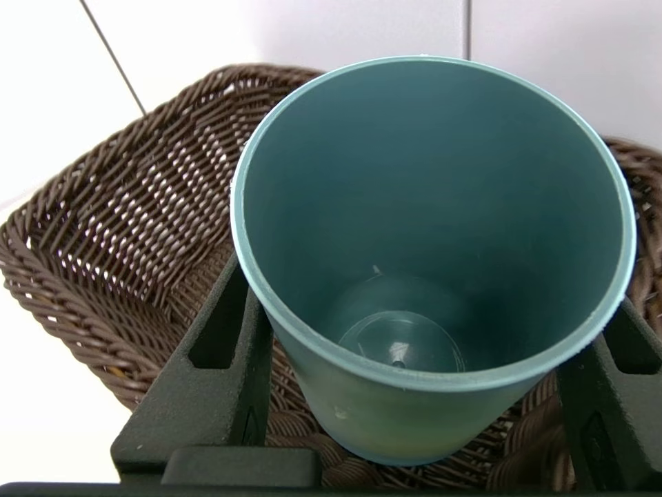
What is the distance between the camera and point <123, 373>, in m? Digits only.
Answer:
0.172
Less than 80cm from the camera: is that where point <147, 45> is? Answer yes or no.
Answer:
Yes
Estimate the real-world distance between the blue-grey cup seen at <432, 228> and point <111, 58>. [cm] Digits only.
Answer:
46.6
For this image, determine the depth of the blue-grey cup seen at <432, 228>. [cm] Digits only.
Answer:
13.6
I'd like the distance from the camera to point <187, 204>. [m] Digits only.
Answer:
0.320
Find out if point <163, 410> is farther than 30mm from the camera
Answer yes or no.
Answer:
Yes
